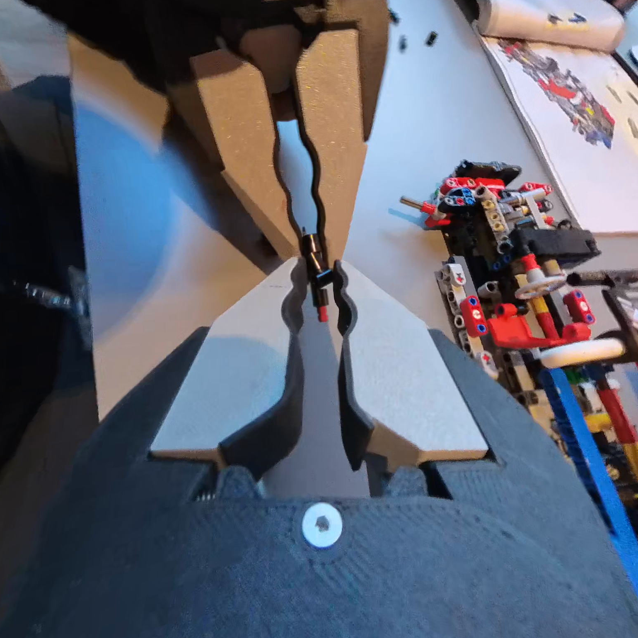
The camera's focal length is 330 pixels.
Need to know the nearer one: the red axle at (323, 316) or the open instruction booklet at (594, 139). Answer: the red axle
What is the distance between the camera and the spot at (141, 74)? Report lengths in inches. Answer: approx. 8.6 inches
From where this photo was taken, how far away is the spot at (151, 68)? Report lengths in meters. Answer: approx. 0.222 meters
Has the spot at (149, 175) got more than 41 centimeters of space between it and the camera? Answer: nope
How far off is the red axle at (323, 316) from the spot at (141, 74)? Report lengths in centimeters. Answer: approx. 21.7 centimeters
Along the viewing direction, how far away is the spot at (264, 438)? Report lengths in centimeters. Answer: approx. 7.0 centimeters
